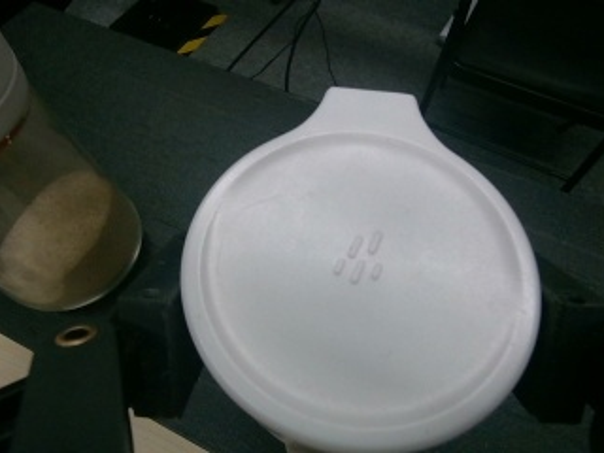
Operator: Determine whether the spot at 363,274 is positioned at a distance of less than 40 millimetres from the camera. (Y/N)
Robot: N
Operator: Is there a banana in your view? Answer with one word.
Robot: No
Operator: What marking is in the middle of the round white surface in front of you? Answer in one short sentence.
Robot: It has a small cluster of short, slanted raised dashes.
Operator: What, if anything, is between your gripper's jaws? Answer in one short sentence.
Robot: A round white object with a tab on its far edge is between the dark jaws.
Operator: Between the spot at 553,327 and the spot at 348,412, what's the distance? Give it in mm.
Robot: 43
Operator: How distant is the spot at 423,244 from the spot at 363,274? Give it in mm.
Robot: 14
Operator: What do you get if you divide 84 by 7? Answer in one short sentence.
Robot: Dividing 84 by 7 gives 12.
